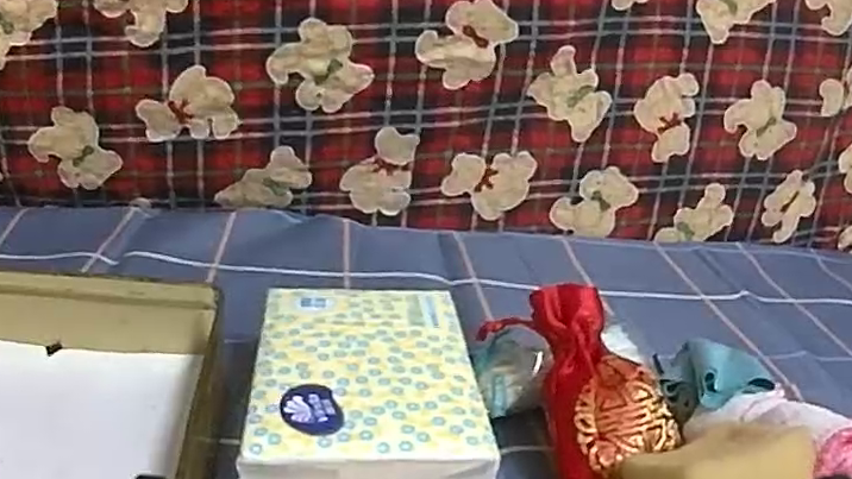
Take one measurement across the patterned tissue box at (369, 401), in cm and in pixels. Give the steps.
Real size ~ 8.8 cm
Edge pixels: (248, 405), (481, 398)
Size in the image = sqrt((481 - 248)**2 + (405 - 398)**2) = 233 px
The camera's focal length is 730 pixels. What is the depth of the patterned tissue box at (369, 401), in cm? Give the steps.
Depth = focal length * real size / size in the image = 730 * 8.8 / 233 = 27.6 cm
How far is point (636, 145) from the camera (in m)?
0.601
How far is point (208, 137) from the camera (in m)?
0.504
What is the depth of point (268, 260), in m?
0.478
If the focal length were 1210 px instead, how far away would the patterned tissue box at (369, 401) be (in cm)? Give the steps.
Depth = focal length * real size / size in the image = 1210 * 8.8 / 233 = 45.7 cm
